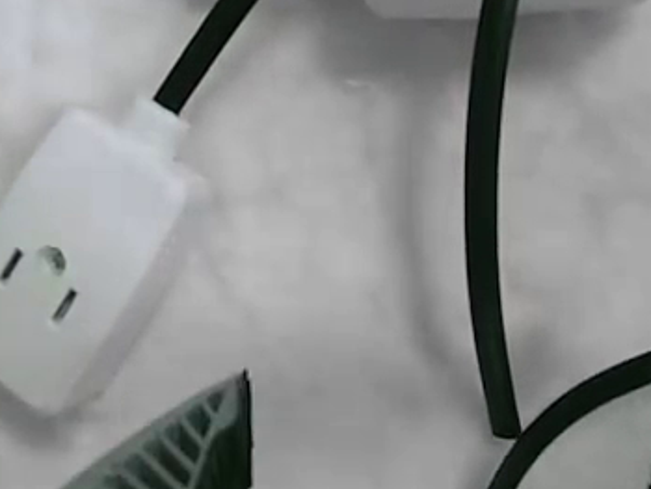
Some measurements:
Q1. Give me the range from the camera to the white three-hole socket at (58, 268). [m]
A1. 0.129 m

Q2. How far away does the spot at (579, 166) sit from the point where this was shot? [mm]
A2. 132 mm

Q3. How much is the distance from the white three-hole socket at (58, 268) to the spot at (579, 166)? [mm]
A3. 82 mm

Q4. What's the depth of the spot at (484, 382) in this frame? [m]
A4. 0.131 m

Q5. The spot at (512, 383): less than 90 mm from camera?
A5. nope

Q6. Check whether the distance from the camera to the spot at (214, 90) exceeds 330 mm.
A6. nope

